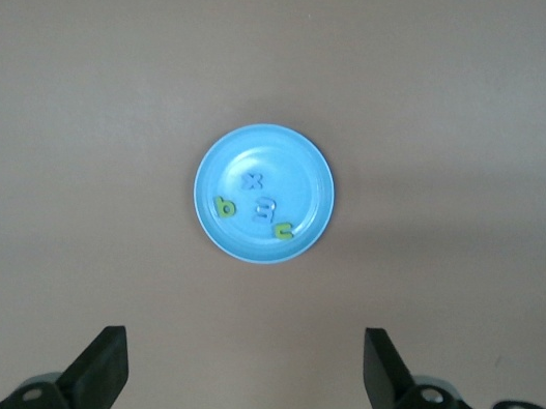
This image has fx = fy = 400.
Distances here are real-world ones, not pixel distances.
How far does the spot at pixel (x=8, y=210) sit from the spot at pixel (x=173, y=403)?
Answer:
0.399m
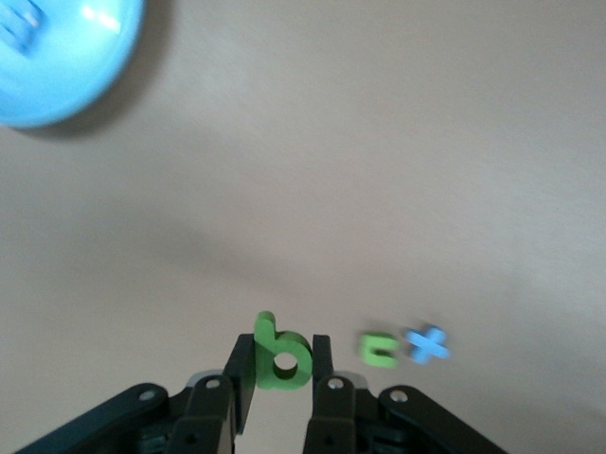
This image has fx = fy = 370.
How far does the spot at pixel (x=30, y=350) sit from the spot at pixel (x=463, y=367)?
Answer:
0.359m
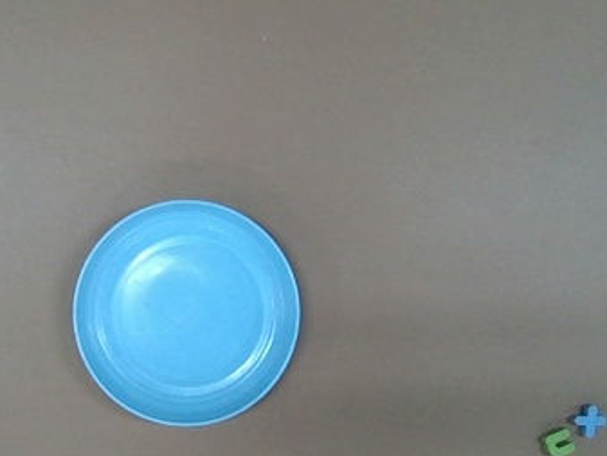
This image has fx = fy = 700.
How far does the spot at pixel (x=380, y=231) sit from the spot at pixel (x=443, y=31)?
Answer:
0.194m
